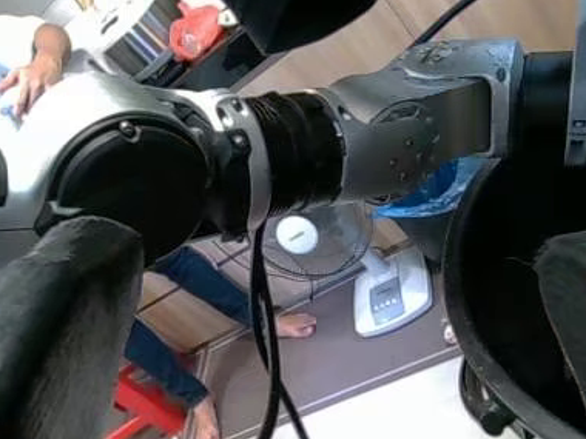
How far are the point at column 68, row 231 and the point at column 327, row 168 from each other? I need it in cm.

~20.1 cm.

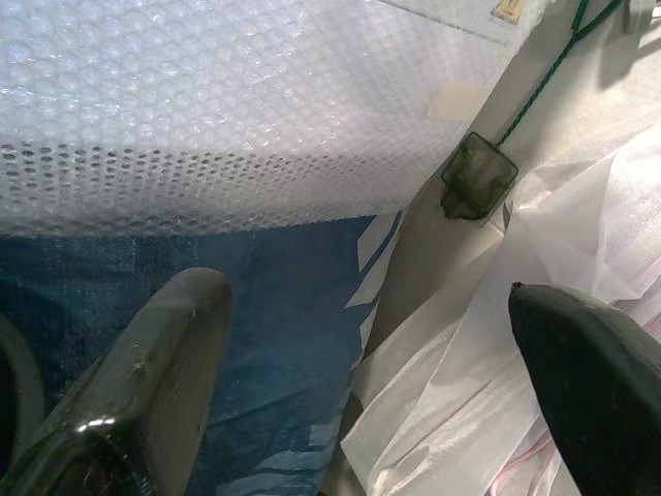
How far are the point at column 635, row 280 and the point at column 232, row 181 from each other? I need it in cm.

~31.7 cm.

